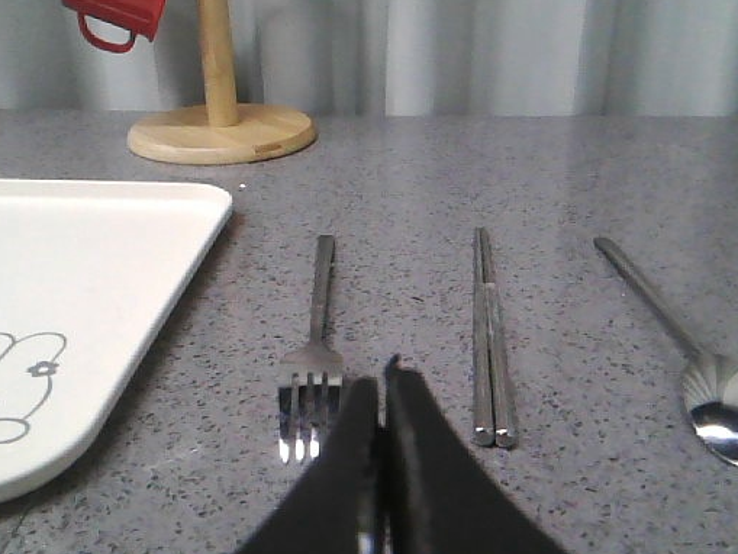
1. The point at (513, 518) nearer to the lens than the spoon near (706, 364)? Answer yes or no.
Yes.
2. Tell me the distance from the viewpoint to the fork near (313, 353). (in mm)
284 millimetres from the camera.
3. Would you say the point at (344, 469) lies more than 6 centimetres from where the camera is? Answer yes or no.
Yes.
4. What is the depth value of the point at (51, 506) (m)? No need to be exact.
Estimated at 0.23 metres.
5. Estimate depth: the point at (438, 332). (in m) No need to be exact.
Maybe 0.32 metres.
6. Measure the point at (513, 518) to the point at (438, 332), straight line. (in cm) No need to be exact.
roughly 24 centimetres
